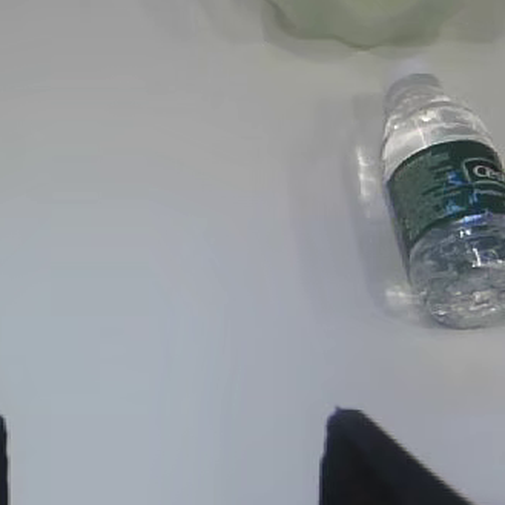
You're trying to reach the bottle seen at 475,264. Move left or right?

right

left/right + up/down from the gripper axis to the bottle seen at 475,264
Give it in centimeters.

15.0 centimeters right; 5.5 centimeters down

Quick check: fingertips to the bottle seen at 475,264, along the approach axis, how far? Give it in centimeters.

about 23.5 centimeters

